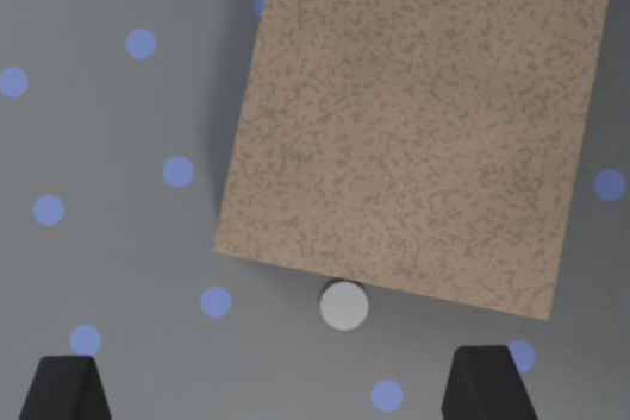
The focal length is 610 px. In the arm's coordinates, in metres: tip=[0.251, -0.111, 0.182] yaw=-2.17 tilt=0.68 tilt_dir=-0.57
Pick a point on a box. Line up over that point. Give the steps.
Box: pixel (416, 139)
Where the gripper would land, going straight down: (282, 299)
Offset right in the picture ≈ 0.050 m
Offset up in the picture ≈ 0.060 m
Picture right, in the arm's axes = (cos(yaw), sin(yaw)) = (cos(-2.17), sin(-2.17)) = (-0.564, -0.826)
Picture up, in the arm's axes = (-sin(yaw), cos(yaw)) = (0.826, -0.564)
Move = offset right × picture right + offset up × picture up = 0.050 × (-0.564, -0.826) + 0.060 × (0.826, -0.564) = (0.021, -0.075) m
Target = tip + move = (0.251, -0.111) + (0.021, -0.075) = (0.272, -0.186) m
Length of the move = √(0.021² + (-0.075)²) = 0.078 m
Lined up before moving (within 0.02 m)? 0.078 ≥ 0.02, so no
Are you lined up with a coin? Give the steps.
Coin: pixel (344, 305)
Where the gripper would land, going straight down: (282, 299)
Offset right in the picture ≈ 0.025 m
Offset up in the picture ≈ -0.003 m
Picture right, in the arm's axes = (cos(yaw), sin(yaw)) = (cos(-2.17), sin(-2.17)) = (-0.564, -0.826)
Picture up, in the arm's axes = (-sin(yaw), cos(yaw)) = (0.826, -0.564)
Move = offset right × picture right + offset up × picture up = 0.025 × (-0.564, -0.826) + (-0.003) × (0.826, -0.564) = (-0.017, -0.019) m
Target = tip + move = (0.251, -0.111) + (-0.017, -0.019) = (0.234, -0.130) m
Length of the move = √((-0.017)² + (-0.019)²) = 0.025 m
Lined up (within 0.02 m)? 0.025 ≥ 0.02, so no
